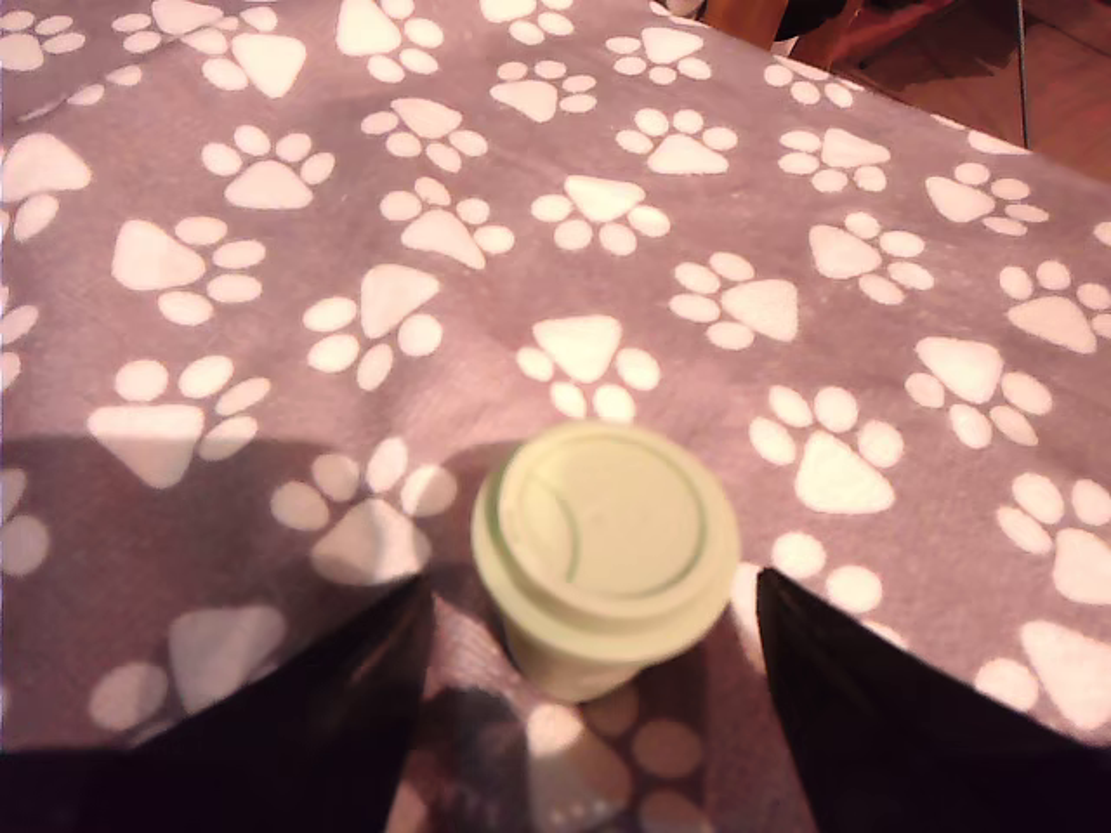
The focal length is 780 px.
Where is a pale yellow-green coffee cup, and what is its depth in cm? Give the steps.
Location: (608, 542)
Opposite edges: (542, 434), (663, 658)
Apparent span = √((663 − 542)² + (658 − 434)²) = 255 px
Physical span ≈ 3.4 cm
Depth = focal length × physical span / apparent span = 780 × 3.4 / 255 = 10.4 cm
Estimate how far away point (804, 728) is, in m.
0.106
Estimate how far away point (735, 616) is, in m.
0.140
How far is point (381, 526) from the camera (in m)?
0.141
